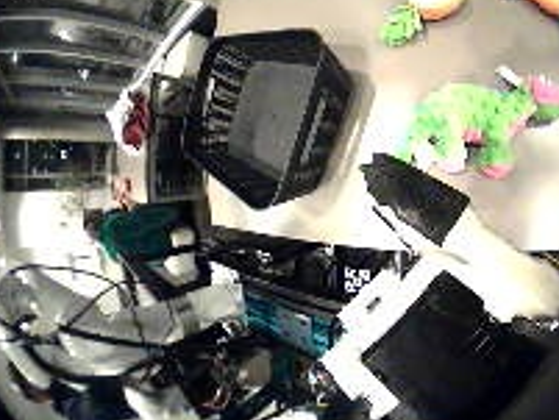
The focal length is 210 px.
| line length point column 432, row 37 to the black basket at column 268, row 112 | 38.8 cm |
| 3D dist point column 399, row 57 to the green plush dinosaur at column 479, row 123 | 19.3 cm |
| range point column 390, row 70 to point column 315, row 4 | 28.1 cm |
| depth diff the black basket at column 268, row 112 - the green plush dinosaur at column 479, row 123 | 30.9 cm |
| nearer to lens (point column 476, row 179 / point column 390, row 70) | point column 476, row 179 |
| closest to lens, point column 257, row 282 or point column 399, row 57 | point column 399, row 57 |
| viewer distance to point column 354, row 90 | 33.0 cm |
